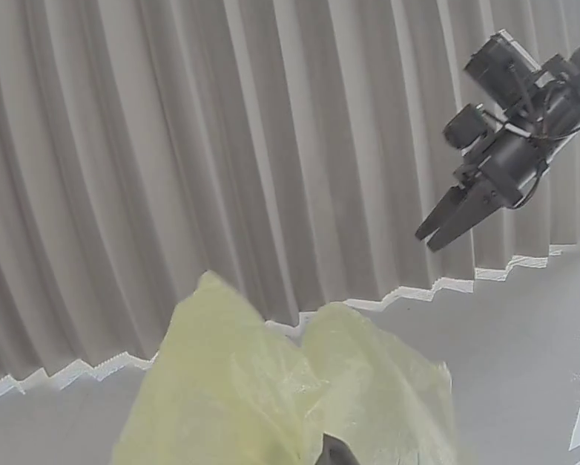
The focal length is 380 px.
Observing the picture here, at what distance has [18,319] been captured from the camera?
137.2 centimetres

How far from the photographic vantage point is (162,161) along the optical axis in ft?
4.411

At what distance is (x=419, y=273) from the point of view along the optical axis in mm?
1532

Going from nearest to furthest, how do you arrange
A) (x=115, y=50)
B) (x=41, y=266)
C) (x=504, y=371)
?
(x=504, y=371)
(x=115, y=50)
(x=41, y=266)

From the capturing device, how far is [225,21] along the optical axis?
1.188 m

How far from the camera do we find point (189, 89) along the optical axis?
4.079 ft

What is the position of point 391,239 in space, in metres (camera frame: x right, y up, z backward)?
(0.411, -0.028, -1.522)

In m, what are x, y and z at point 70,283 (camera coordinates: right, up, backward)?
(-0.865, -0.198, -1.389)

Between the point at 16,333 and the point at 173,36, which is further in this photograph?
the point at 16,333

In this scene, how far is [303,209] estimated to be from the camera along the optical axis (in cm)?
143.2

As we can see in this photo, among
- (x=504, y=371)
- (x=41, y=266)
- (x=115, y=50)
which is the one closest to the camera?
(x=504, y=371)

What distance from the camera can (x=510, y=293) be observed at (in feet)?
4.610

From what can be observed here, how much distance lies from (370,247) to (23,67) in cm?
149.6

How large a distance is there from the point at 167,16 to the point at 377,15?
0.737m

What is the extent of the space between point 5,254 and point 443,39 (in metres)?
1.860

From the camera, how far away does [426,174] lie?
142.7 centimetres

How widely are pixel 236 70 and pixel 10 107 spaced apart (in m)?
0.848

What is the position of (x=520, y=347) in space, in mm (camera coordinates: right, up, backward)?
(739, -366, -1089)

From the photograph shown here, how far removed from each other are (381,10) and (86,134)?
114.7cm

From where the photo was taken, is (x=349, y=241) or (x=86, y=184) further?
(x=349, y=241)

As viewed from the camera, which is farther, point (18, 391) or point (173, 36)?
point (18, 391)

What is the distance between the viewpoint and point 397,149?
1399 mm

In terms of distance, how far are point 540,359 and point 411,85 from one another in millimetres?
1030
